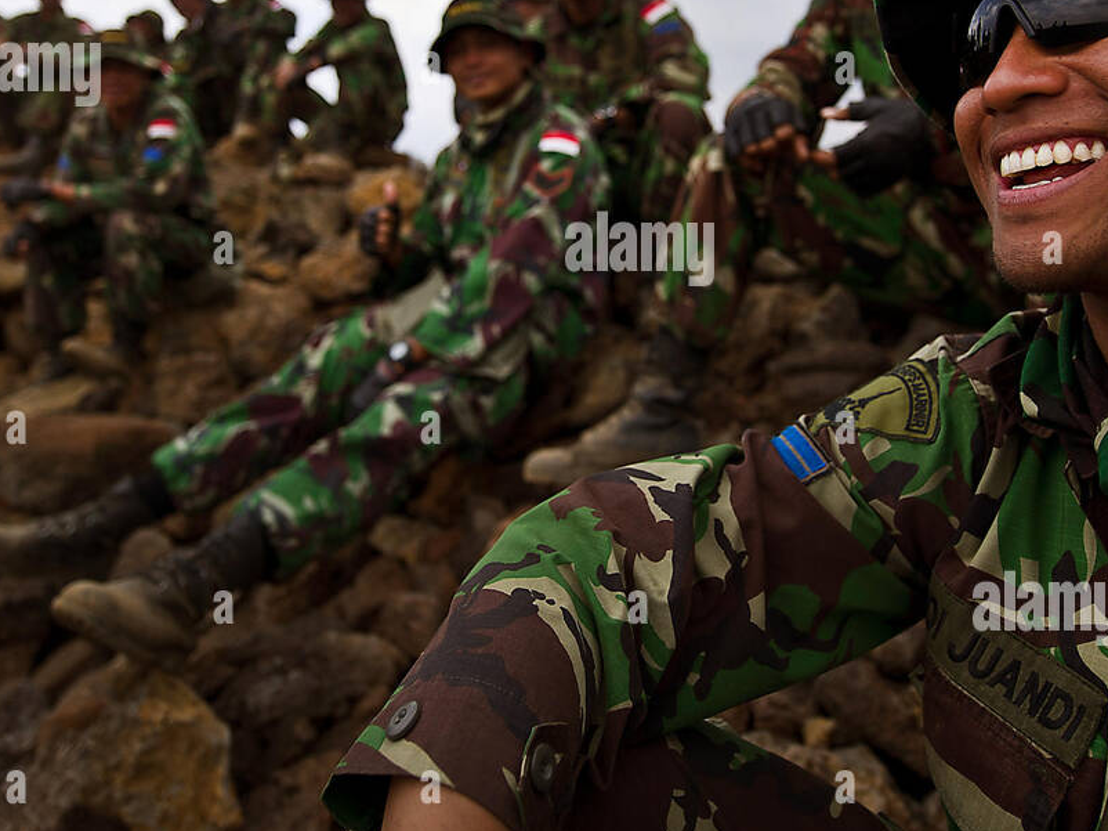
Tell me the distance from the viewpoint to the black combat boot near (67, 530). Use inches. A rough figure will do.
Around 71 inches.
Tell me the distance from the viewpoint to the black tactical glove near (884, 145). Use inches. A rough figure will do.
Around 61 inches.
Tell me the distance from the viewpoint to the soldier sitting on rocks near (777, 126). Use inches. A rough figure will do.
Around 64 inches.
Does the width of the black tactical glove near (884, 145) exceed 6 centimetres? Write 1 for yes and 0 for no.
1
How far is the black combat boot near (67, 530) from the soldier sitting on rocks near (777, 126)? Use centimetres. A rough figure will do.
Around 138 centimetres.
